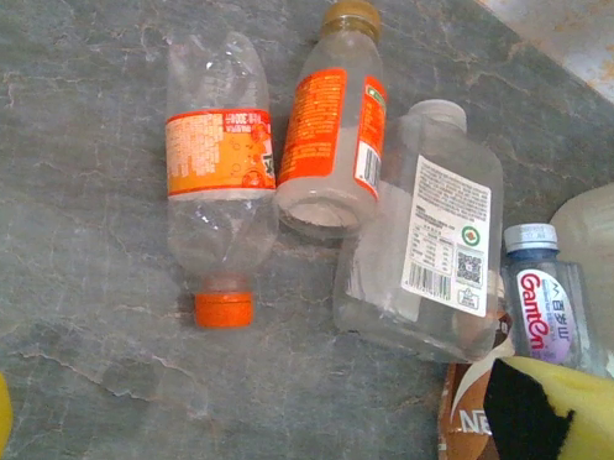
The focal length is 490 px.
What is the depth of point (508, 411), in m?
0.085
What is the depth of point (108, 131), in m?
0.280
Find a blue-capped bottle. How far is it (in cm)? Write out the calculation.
Pixel: (549, 307)
Opposite edges: (510, 313), (585, 293)
Apparent size = √((585 - 510)² + (313 - 293)²) = 78 px
Physical size ≈ 4.9 cm
Distance from the camera = focal length × physical size / apparent size = 490 × 4.9 / 78 = 30.8 cm
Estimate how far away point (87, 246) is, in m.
0.259
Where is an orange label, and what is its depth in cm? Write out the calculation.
Pixel: (216, 147)
Opposite edges: (167, 154), (270, 147)
Apparent size = √((270 - 167)² + (154 - 147)²) = 103 px
Physical size ≈ 5.4 cm
Distance from the camera = focal length × physical size / apparent size = 490 × 5.4 / 103 = 25.7 cm
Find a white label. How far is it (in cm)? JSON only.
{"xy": [445, 270], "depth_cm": 27.9}
